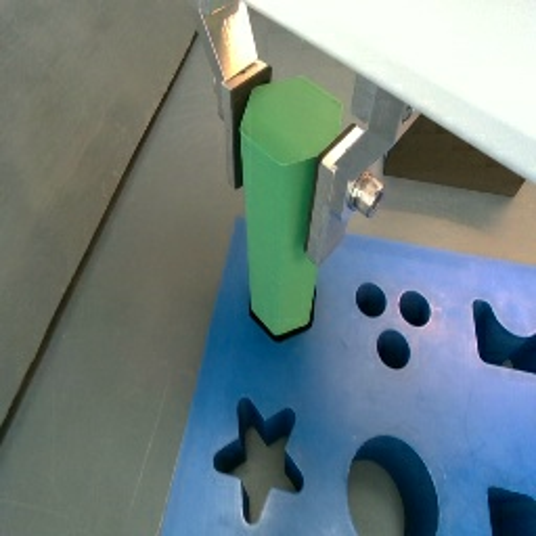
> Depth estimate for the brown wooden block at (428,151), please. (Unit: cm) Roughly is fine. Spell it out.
Twenty-nine centimetres
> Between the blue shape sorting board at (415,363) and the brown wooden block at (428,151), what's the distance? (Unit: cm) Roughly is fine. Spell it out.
Seventeen centimetres
